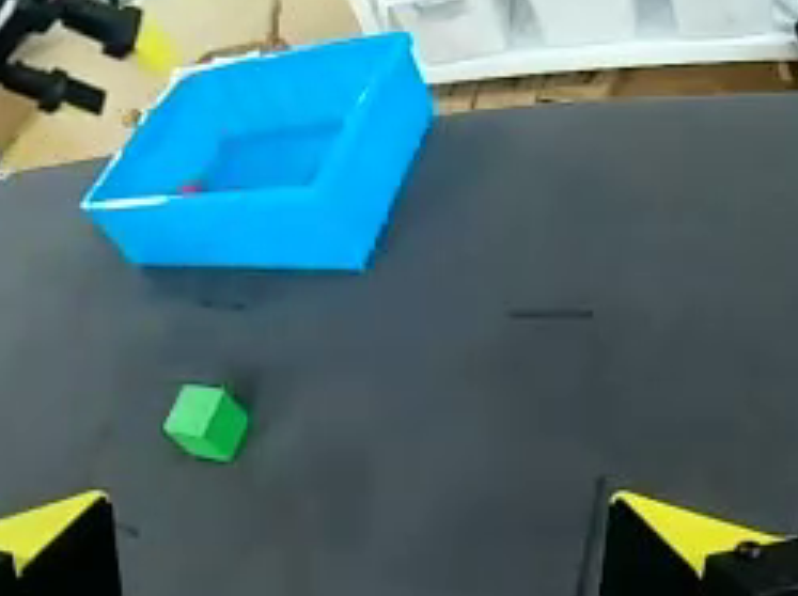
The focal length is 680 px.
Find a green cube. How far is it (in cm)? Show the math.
Position in the image: (206, 427)
Edge pixels: (174, 405), (246, 441)
Size in the image = sqrt((246 - 174)^2 + (441 - 405)^2) = 80 px
Real size ≈ 4.4 cm
Distance = focal length * real size / size in the image = 680 * 4.4 / 80 = 37.4 cm
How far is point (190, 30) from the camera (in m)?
3.03
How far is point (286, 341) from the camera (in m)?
0.40
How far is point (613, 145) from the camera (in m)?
0.41
